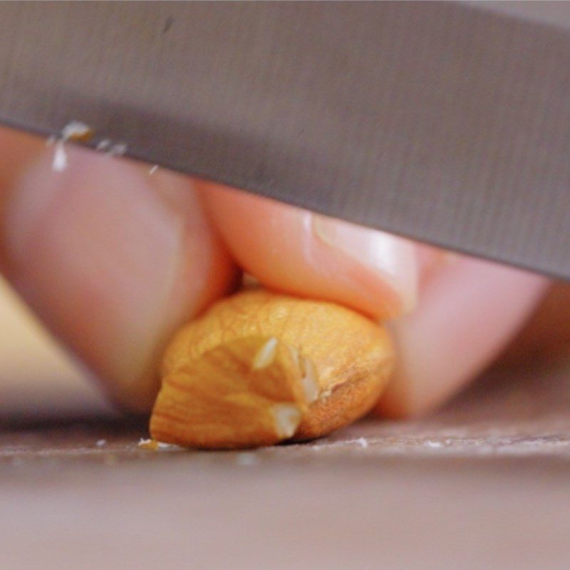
Input: What's the camera depth reading for the almond fragment at pixel (268, 372)? Report lengths in cm.
Output: 6.5
